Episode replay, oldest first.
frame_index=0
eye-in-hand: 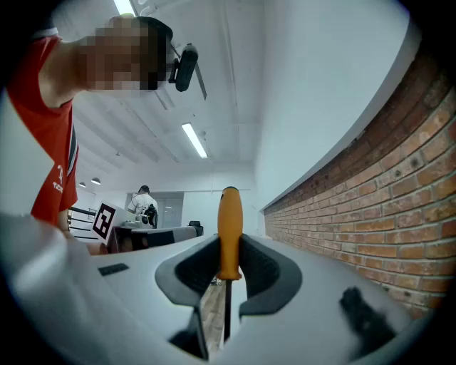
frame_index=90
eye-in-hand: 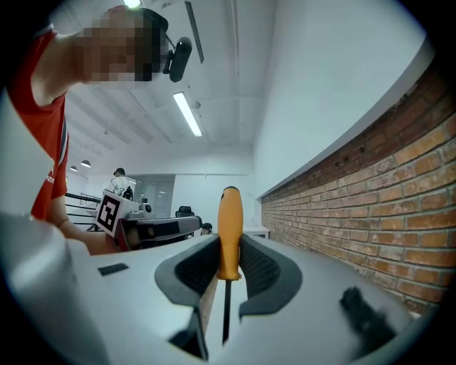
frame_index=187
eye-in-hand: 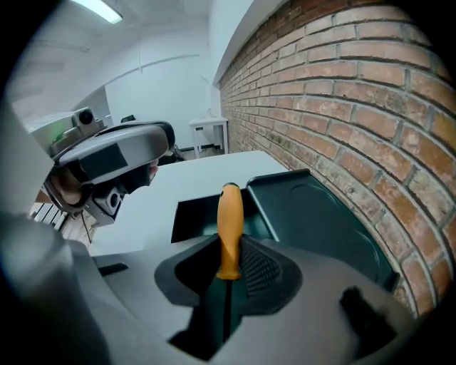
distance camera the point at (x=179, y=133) 222.8 cm
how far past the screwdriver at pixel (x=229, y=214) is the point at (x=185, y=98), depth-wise 171.2 cm
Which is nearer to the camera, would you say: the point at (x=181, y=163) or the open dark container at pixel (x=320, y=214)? the open dark container at pixel (x=320, y=214)
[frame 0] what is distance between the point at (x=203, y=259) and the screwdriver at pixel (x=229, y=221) 4.4 cm
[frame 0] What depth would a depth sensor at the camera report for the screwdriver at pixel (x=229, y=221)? 10.5 cm
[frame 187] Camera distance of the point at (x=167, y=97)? 169.6 cm
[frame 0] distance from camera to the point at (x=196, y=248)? 7.1 cm
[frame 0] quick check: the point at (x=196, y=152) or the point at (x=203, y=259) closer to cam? the point at (x=203, y=259)
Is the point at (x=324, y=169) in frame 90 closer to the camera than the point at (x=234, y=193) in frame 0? no
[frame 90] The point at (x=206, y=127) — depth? 275.7 cm
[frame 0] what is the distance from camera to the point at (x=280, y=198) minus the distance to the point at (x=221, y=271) 152.3 cm
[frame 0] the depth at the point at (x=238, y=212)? 11.0 cm
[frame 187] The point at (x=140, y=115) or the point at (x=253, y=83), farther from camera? the point at (x=140, y=115)
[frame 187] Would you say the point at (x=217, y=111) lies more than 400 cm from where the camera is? no
